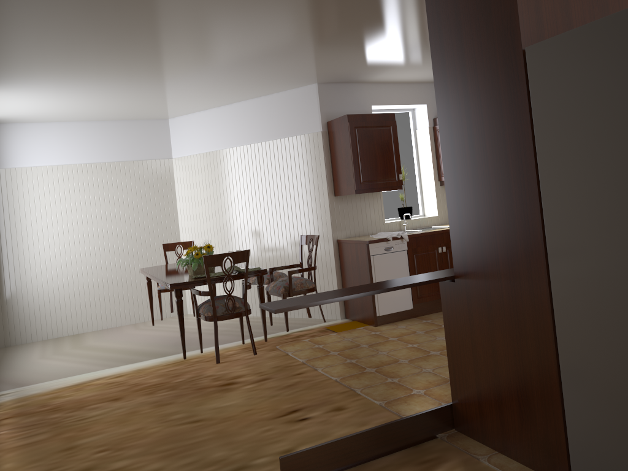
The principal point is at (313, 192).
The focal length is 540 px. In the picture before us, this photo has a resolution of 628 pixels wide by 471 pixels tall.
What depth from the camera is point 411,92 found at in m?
6.12

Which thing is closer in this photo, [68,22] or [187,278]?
[68,22]

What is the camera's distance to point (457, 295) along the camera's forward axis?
2650mm

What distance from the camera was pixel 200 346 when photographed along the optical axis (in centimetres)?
401

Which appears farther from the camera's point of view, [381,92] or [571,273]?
[381,92]

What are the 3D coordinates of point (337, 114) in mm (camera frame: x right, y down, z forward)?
(248, -811, 5699)

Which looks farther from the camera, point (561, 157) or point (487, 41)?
point (487, 41)

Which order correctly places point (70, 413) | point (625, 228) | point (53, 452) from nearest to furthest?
1. point (625, 228)
2. point (53, 452)
3. point (70, 413)

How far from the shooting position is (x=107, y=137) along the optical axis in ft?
21.3

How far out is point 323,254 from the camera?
5650 millimetres

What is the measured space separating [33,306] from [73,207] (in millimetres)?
1175

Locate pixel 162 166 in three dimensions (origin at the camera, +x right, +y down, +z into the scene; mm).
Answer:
(-1884, -318, 6730)

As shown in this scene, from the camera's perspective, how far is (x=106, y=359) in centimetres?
492

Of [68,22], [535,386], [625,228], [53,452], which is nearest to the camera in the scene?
[625,228]

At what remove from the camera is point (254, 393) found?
3.63 metres

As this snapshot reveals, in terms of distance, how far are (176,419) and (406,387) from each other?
56.6 inches

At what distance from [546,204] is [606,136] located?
363 mm

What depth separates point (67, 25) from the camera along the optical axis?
129 inches

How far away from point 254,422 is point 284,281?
1499 mm

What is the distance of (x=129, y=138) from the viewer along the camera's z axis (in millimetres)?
6595

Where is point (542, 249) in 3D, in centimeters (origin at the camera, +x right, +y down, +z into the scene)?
(91, 23, 216)

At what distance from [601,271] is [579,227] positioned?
170mm

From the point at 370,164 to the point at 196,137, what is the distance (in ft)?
7.81
